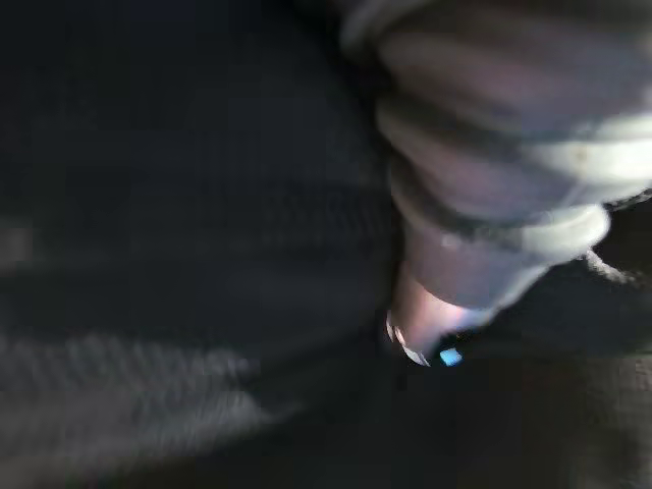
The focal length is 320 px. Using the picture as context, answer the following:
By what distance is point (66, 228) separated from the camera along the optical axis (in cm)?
8.2

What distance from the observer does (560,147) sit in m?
0.086

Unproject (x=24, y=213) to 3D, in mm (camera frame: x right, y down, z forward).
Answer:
(-74, -12, 77)

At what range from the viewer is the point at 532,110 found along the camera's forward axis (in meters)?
0.082

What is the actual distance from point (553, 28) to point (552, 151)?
2.9cm

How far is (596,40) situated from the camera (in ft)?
0.226

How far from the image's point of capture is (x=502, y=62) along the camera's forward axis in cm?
7.9

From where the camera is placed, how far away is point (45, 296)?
0.082 meters

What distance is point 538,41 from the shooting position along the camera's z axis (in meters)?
0.074

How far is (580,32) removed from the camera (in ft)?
0.228

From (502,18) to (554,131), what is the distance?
31 millimetres

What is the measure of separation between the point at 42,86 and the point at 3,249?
39 millimetres

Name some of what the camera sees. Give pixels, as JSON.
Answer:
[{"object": "black cloth", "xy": [154, 204]}]

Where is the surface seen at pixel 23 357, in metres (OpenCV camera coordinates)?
(-0.079, 0.024, 0.082)

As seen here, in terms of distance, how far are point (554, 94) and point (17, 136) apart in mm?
128
